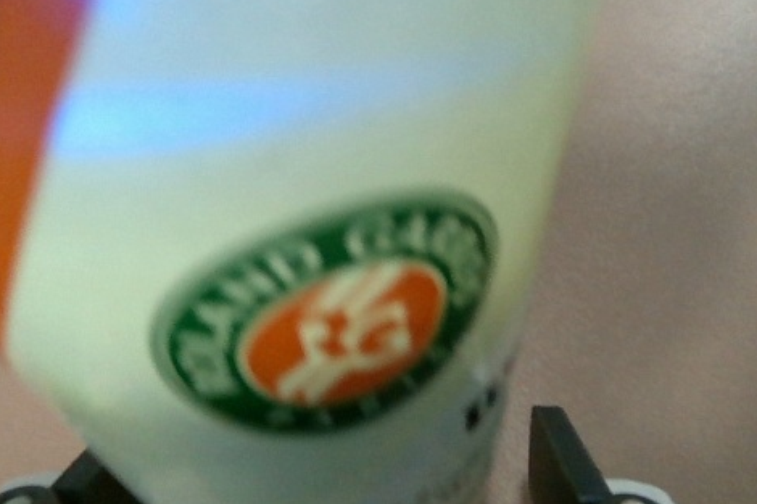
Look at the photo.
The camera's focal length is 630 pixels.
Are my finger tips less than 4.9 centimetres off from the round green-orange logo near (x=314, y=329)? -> nope
